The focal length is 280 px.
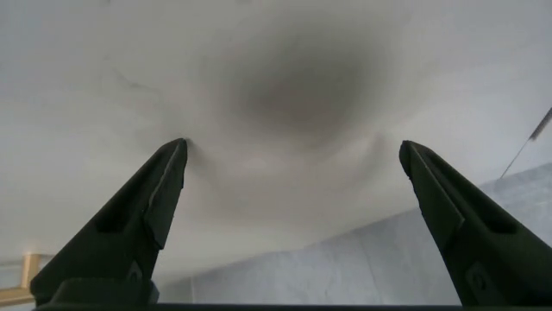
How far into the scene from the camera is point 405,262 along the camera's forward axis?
1.953 ft

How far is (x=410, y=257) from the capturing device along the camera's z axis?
1.943 feet

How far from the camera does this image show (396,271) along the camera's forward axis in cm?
60.2

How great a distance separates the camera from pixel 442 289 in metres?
0.55

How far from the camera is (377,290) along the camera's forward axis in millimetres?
614

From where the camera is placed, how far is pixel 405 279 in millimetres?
589

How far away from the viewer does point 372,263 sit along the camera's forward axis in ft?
2.07

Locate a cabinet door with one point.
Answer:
(285, 95)

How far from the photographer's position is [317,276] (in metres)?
0.69
